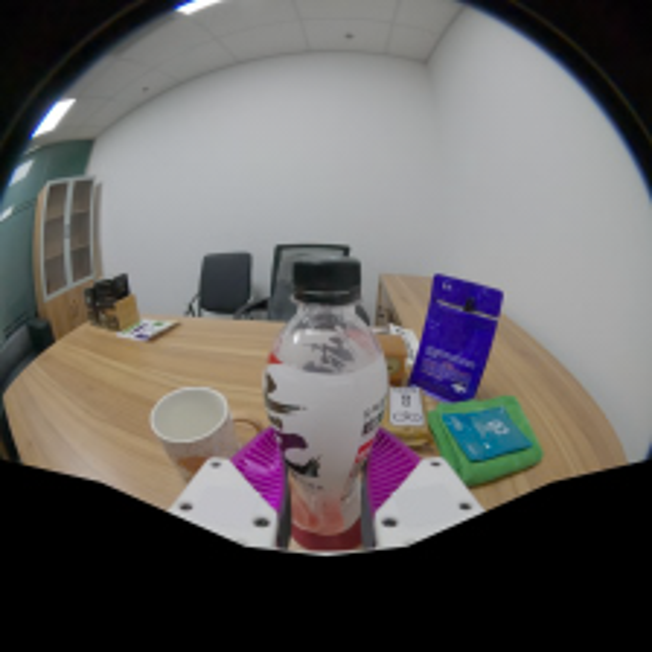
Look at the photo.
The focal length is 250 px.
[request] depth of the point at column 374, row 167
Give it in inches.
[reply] 56in.
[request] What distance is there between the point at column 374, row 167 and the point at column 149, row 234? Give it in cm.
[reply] 183cm.
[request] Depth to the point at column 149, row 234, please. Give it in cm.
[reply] 165cm.
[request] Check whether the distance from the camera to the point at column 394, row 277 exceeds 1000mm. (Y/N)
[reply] Y.
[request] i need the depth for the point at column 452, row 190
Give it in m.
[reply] 1.24m.
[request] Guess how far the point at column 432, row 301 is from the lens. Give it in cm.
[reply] 39cm.
